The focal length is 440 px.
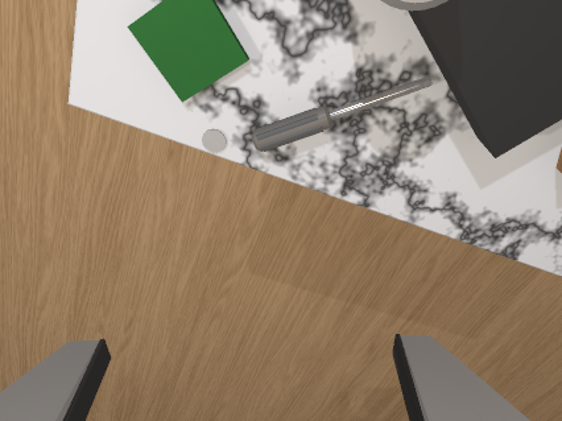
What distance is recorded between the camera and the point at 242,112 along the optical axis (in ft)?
1.247

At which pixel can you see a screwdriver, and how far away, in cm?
(323, 118), 36.1 cm

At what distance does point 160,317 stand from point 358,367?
0.706 metres

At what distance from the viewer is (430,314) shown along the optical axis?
136.7 centimetres

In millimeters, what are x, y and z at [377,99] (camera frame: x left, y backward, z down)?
(-78, -357, -88)

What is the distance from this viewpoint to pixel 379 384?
156.0 cm

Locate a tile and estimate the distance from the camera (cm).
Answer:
(189, 40), 34.3 cm

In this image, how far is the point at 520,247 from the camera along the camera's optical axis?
17.51 inches

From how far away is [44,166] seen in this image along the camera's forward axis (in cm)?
113.2

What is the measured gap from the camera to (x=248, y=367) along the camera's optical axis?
1524 mm

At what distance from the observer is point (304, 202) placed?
1165mm

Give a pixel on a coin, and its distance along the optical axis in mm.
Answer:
(214, 140), 392 mm

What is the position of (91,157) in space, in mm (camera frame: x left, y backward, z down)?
(467, -1115, -127)

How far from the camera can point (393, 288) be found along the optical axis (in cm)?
131.3
